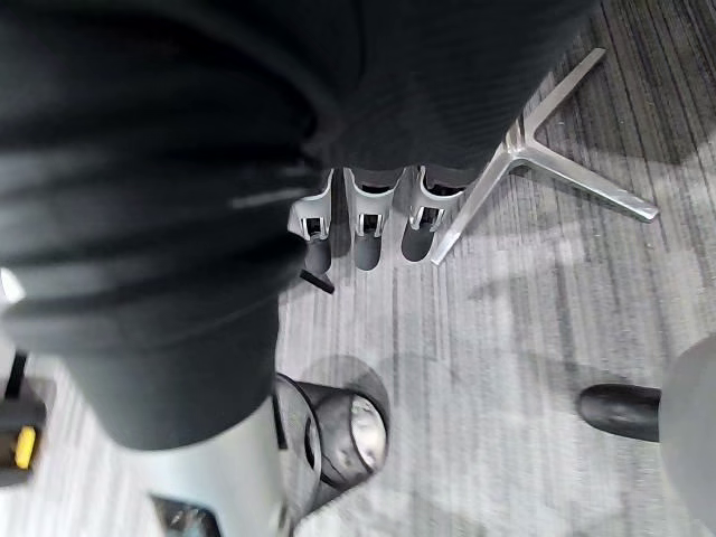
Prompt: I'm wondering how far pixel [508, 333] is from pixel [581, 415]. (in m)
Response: That's roughly 0.150 metres.

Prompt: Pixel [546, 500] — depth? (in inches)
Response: Approximately 19.5 inches.

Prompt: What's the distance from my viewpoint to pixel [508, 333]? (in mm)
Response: Somewhere near 566 millimetres.

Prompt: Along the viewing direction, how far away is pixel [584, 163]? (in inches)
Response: I'd say 21.6 inches.

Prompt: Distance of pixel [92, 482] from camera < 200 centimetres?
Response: Yes.

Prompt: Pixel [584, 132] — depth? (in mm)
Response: I'd say 557 millimetres.

